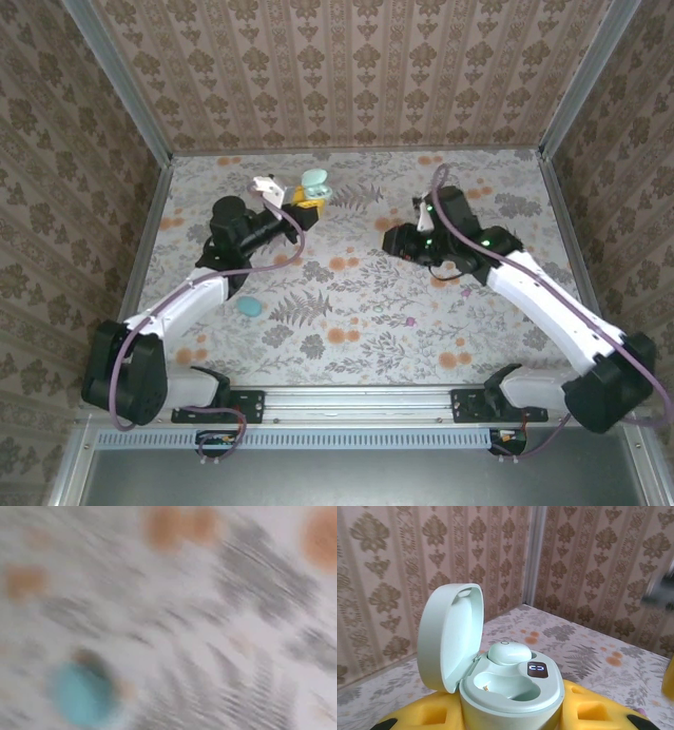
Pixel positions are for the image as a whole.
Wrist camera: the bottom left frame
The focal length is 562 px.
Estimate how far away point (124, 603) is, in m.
0.444
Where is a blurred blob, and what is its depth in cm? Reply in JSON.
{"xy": [85, 692], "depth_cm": 43.1}
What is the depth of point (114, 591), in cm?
45.3
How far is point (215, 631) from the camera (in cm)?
38.2
